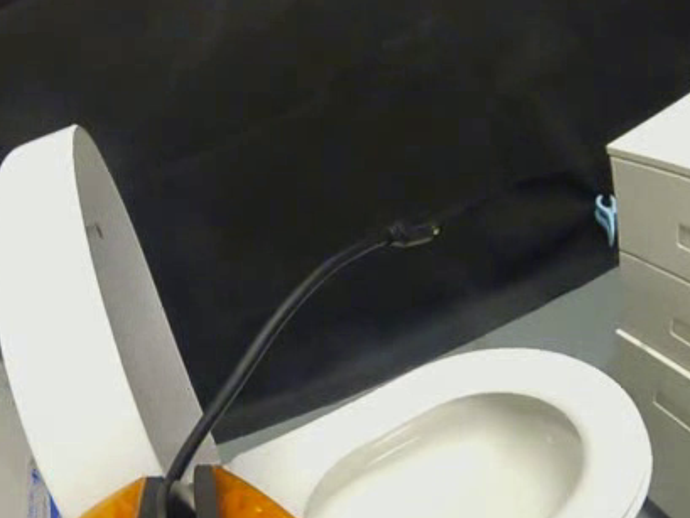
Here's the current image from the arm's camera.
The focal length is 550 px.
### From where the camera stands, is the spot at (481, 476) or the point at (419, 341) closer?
The spot at (481, 476).

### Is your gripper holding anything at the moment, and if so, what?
It seems to hold a black cable

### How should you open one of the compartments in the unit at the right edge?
Pull it gently by its recessed handle

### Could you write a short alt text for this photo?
A black cable rises from an orange gripper beside a white toilet-like bowl, with a dark backdrop and drawers behind.

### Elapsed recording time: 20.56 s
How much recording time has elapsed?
20.56 s

